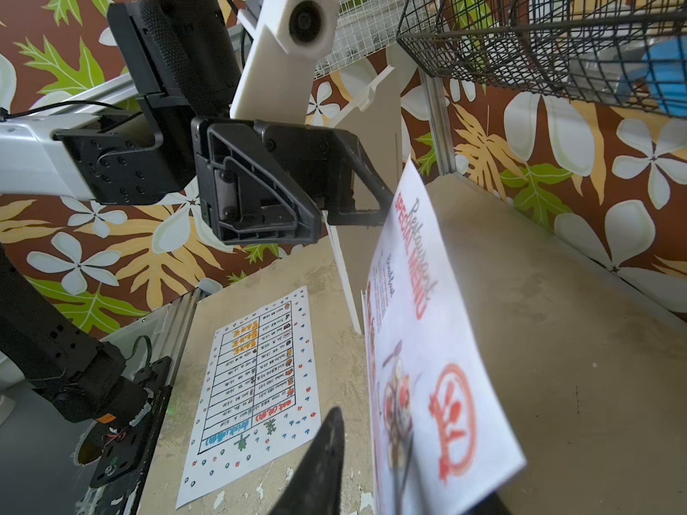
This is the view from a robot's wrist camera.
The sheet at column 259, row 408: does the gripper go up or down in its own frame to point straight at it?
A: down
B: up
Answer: A: down
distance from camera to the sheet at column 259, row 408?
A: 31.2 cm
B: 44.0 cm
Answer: B: 44.0 cm
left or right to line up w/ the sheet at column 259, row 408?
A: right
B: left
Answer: B: left
